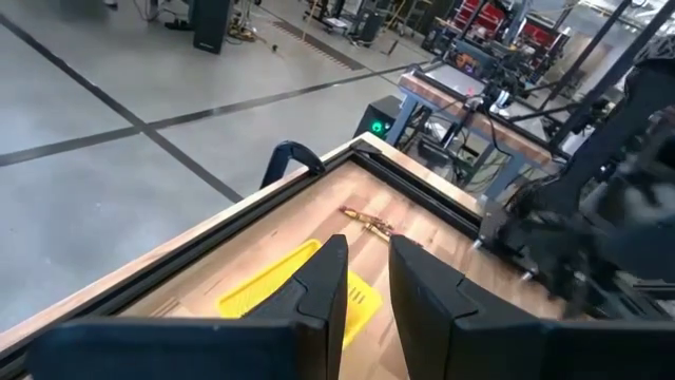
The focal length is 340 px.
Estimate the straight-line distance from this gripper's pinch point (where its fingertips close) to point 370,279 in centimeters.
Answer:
39.8

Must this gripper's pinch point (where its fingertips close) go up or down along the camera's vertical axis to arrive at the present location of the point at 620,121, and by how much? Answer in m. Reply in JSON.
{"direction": "up", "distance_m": 0.128}

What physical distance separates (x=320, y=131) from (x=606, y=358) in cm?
287.4

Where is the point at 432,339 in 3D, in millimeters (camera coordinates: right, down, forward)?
(19, 29, 68)

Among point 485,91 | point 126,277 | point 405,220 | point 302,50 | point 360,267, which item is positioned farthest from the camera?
point 302,50

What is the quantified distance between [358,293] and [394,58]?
6046mm

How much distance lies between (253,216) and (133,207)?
4.331ft

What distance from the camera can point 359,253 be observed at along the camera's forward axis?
1.719 feet

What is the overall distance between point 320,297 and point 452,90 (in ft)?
5.964

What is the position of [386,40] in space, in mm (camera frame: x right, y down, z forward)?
(863, -2801, 6271)

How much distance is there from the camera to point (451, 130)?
298.9 centimetres

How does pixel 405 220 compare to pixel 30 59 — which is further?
pixel 30 59

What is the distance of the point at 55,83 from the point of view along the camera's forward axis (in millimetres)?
2004

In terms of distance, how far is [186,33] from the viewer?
345.0 cm

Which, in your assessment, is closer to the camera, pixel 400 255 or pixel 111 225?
pixel 400 255

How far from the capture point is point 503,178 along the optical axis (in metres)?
1.619

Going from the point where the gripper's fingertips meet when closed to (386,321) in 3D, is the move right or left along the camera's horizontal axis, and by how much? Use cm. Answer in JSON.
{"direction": "right", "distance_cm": 5.1}

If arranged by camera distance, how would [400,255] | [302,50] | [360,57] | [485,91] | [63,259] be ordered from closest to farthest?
[400,255], [63,259], [485,91], [302,50], [360,57]

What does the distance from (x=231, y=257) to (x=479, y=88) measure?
210.8 cm

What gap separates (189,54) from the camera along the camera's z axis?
308.4 cm

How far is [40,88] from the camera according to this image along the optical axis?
75.86 inches

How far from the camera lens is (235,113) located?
8.416ft

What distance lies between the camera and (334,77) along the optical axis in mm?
4100

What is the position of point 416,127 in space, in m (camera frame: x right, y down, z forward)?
(0.634, -0.544, 2.836)

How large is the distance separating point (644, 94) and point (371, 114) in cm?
183.6

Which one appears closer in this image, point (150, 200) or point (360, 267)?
point (360, 267)

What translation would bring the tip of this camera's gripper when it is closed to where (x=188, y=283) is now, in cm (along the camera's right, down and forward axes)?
(-17.8, 8.1, 26.7)
